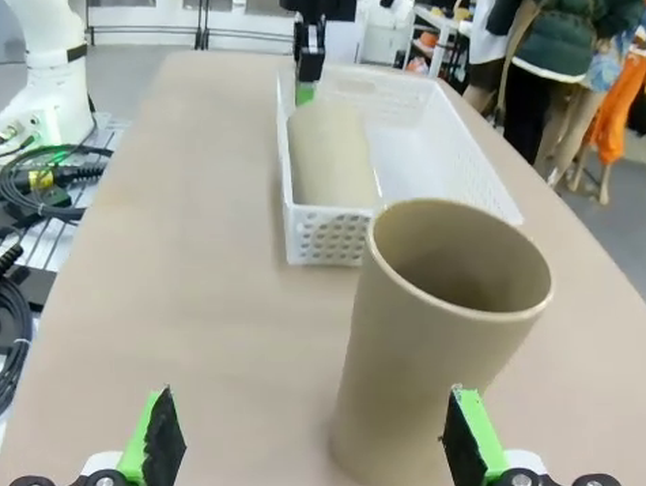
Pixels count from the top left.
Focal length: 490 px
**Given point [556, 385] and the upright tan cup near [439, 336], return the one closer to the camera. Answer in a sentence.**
In the comparison between point [556, 385] and the upright tan cup near [439, 336], the closer to the camera is the upright tan cup near [439, 336].

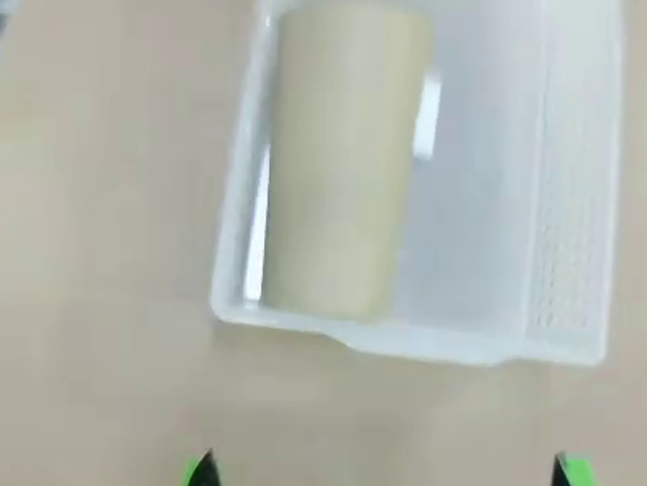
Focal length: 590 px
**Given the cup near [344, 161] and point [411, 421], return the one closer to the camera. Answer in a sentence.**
In the comparison between the cup near [344, 161] and point [411, 421], the closer to the camera is the cup near [344, 161].

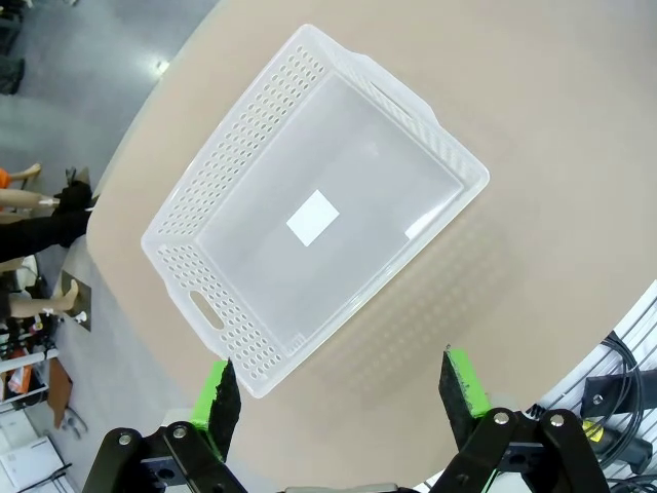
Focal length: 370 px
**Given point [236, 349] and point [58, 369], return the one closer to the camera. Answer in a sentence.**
In the comparison between point [236, 349] and point [58, 369], the closer to the camera is point [236, 349].

